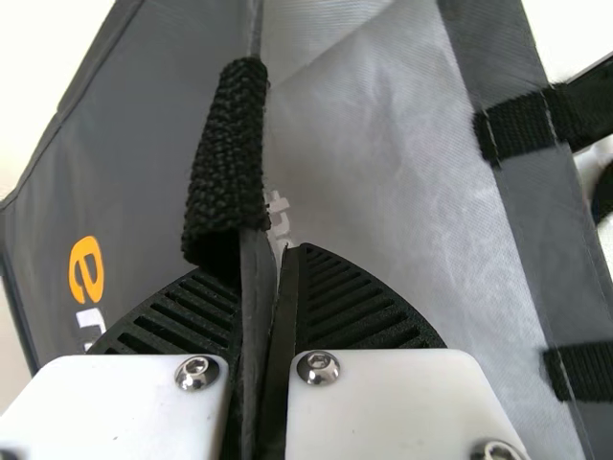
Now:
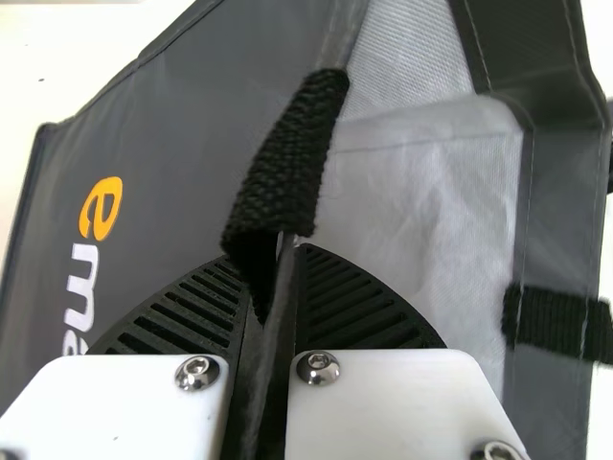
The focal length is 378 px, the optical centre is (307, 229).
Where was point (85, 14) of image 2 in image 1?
out of view
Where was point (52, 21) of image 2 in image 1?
out of view
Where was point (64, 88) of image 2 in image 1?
out of view
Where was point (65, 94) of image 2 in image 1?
out of view
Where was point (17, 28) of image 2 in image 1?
out of view
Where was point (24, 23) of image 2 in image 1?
out of view
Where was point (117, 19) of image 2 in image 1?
out of view
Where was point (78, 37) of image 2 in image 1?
out of view
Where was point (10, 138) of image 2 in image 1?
out of view
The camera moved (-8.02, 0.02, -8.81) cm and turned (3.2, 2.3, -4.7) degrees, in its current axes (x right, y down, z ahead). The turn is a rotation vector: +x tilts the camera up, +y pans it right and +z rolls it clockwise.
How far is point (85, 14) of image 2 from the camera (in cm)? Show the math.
Same point in image 1: out of view, so can't triangulate
Depth by eye ≈ 59.1 cm
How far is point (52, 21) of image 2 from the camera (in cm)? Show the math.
Same point in image 1: out of view, so can't triangulate
Depth by eye ≈ 55.5 cm
